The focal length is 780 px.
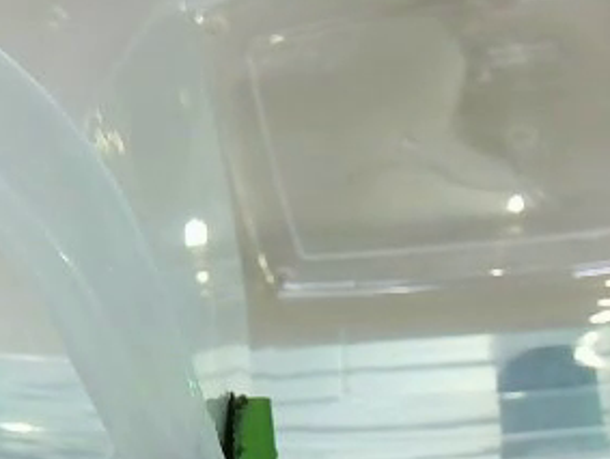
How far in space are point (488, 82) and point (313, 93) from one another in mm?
75

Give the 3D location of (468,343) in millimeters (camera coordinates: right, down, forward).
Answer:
(86, 58, 398)

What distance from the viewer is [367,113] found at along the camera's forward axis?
1.112 feet

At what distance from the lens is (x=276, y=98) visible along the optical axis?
34.0cm

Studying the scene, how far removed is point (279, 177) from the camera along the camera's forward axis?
1.182 feet

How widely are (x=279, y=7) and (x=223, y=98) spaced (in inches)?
1.95

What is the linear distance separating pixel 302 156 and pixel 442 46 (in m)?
0.081

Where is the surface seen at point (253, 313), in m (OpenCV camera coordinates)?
(-0.026, 0.043, 0.403)

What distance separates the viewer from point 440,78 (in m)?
0.327

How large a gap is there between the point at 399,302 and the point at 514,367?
0.075m

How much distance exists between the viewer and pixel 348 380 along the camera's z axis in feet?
1.380

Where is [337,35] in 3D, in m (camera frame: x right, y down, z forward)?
(0.015, -0.081, 0.322)

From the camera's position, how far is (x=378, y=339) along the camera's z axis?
0.403 metres

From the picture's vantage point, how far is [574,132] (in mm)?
332

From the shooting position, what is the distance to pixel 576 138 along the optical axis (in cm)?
33.3

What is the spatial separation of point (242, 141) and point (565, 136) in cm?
14.5

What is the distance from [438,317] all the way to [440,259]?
0.035 metres

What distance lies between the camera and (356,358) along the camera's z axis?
412mm
